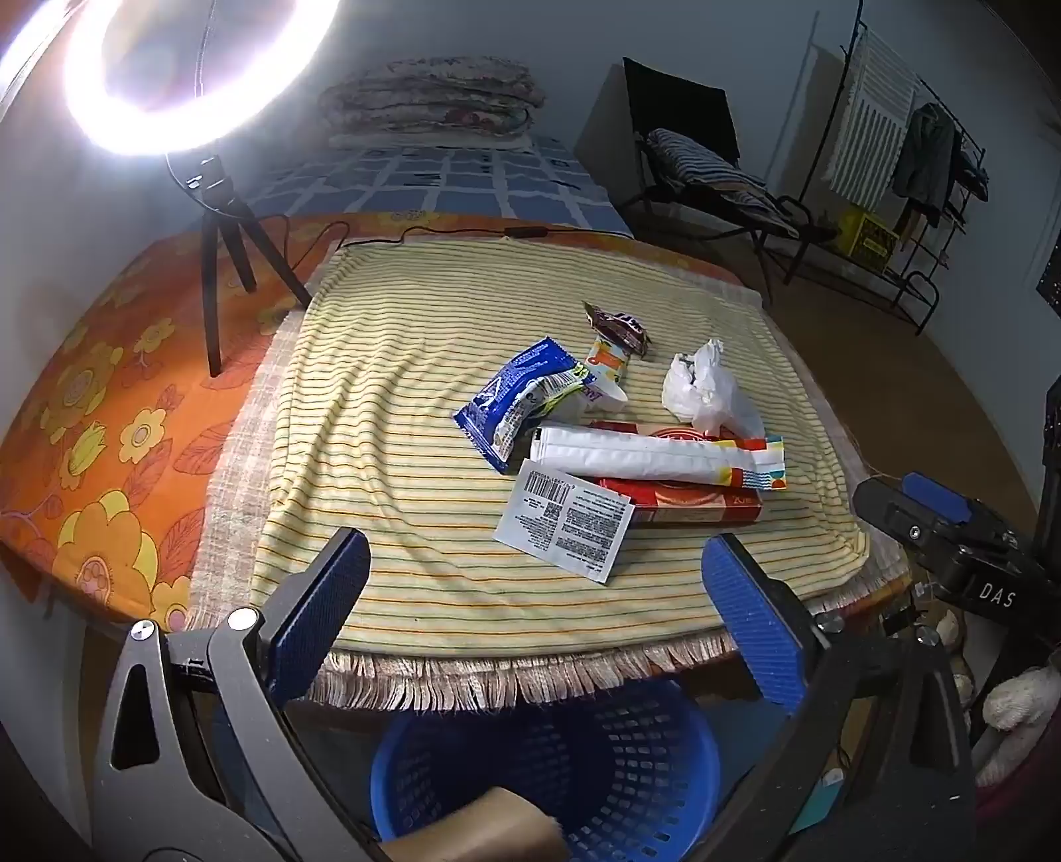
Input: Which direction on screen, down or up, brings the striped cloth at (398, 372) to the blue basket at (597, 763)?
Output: down
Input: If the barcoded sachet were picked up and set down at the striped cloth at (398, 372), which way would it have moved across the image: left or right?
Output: left
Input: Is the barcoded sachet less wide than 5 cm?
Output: Nope.
